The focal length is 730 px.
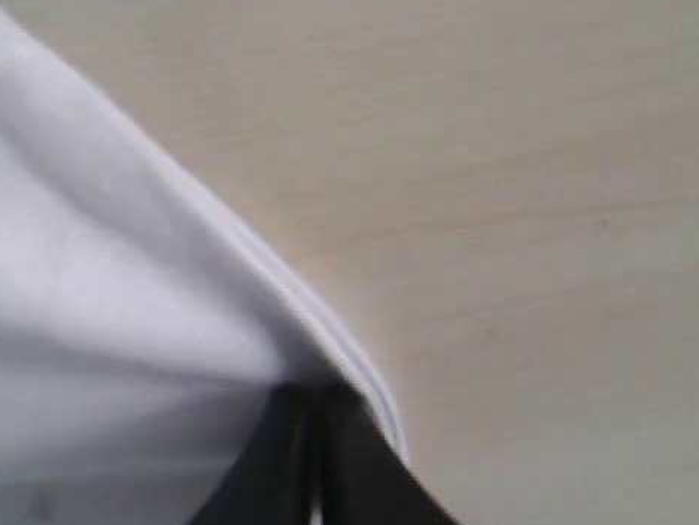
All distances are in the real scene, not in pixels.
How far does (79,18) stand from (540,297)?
0.255 ft

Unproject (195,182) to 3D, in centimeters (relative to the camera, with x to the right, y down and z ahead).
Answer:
(-2.1, -1.1, 10.0)

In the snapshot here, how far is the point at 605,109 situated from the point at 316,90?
4.1cm

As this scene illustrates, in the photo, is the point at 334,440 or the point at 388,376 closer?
the point at 334,440

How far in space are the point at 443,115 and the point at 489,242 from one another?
0.022 metres

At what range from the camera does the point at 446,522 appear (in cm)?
7.9

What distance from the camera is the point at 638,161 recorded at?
10.9 cm

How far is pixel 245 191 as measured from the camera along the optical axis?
0.101m

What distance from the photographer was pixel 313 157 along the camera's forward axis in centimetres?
10.0

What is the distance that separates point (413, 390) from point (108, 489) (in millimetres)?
54

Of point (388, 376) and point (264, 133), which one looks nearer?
point (264, 133)

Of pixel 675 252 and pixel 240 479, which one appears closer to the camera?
pixel 240 479

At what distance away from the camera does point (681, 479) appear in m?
0.143

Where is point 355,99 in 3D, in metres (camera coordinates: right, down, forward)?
(0.001, -0.022, 0.097)

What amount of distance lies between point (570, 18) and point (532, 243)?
3.3 centimetres

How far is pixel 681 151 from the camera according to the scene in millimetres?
109

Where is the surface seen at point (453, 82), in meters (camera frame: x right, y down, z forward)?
(0.014, -0.024, 0.098)

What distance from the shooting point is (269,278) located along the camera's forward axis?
10.7 cm

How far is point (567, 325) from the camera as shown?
4.78 inches

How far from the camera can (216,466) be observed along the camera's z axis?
0.124 m

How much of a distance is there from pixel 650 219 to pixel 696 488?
0.062m
